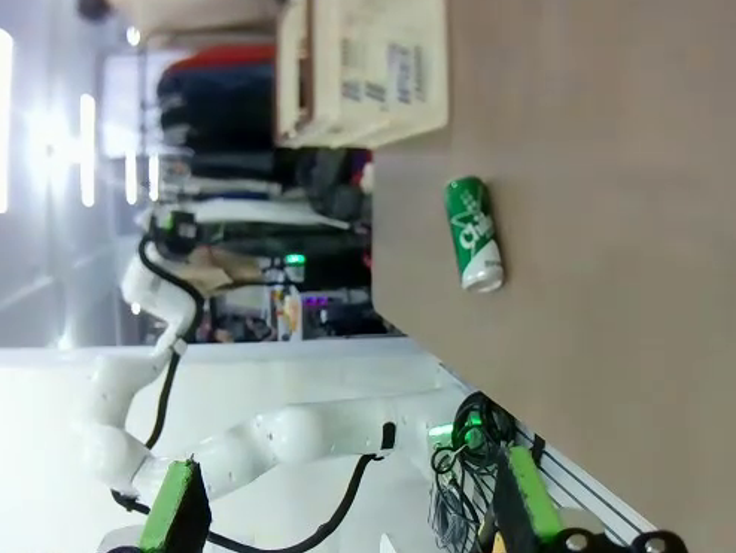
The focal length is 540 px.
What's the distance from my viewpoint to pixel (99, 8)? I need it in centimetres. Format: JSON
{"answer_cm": 197.3}
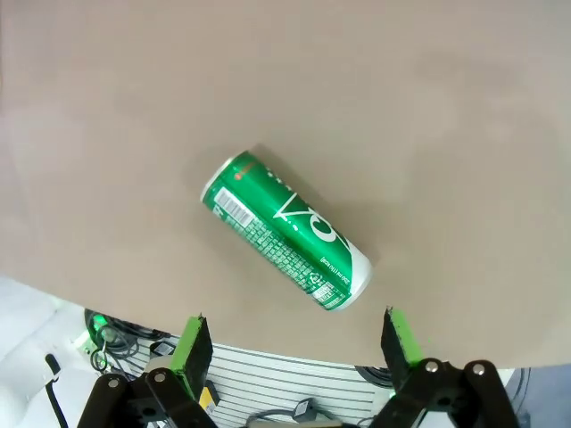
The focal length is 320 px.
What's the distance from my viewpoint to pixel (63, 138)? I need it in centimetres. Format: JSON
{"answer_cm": 32.0}
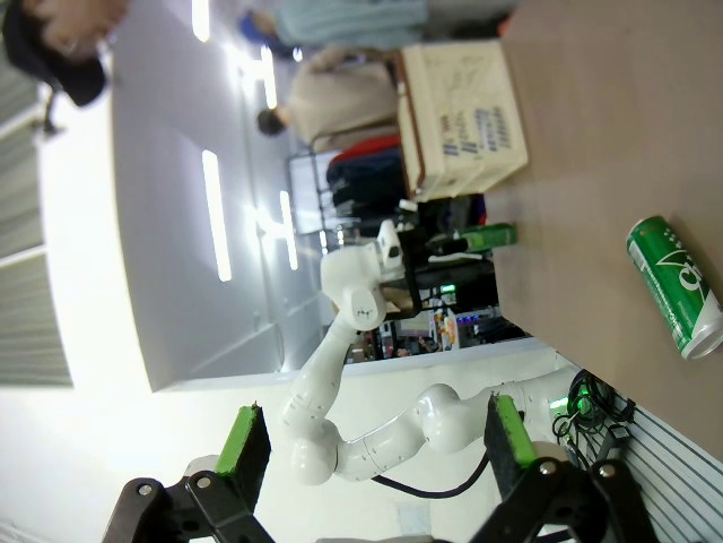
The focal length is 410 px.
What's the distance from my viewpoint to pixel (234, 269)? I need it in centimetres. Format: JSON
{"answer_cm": 320.0}
